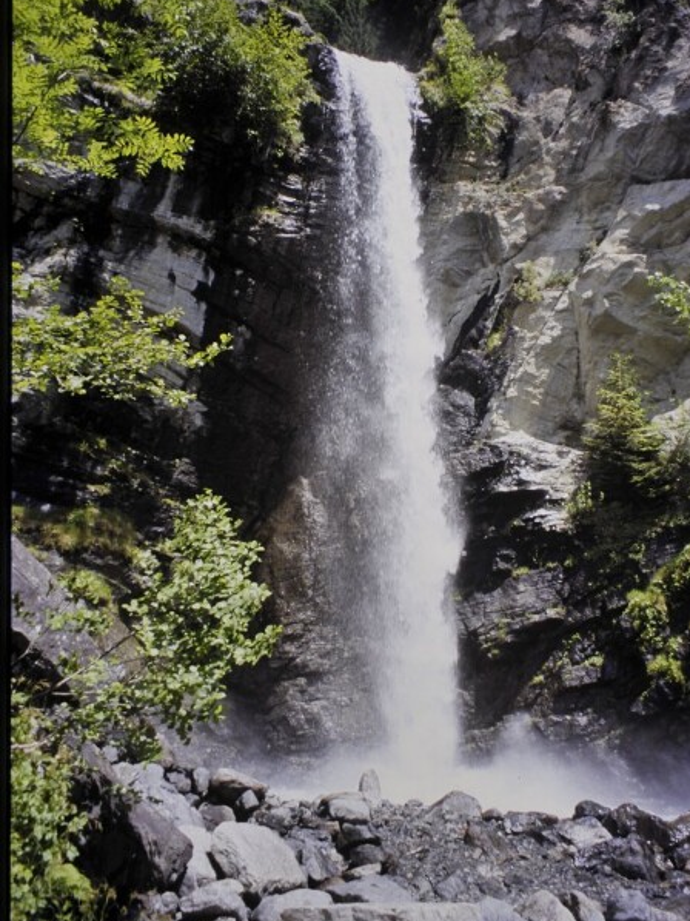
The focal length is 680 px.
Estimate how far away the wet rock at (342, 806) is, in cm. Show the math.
Opposite edges: (320, 807), (371, 809)
Physical size: about 36.2 cm
Apparent size = sqrt((371 - 320)^2 + (809 - 807)^2) = 51 px
Depth = focal length * physical size / apparent size = 680 * 36.2 / 51 = 482.7 cm
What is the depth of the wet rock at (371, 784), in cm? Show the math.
Opposite edges: (369, 768), (373, 805)
Physical size: about 29.6 cm
Apparent size = sqrt((373 - 369)^2 + (805 - 768)^2) = 37 px
Depth = focal length * physical size / apparent size = 680 * 29.6 / 37 = 544.0 cm
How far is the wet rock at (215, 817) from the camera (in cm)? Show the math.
Opposite edges: (203, 823), (232, 811)
Physical size: about 21.8 cm
Apparent size = sqrt((232 - 203)^2 + (823 - 811)^2) = 31 px
Depth = focal length * physical size / apparent size = 680 * 21.8 / 31 = 478.2 cm
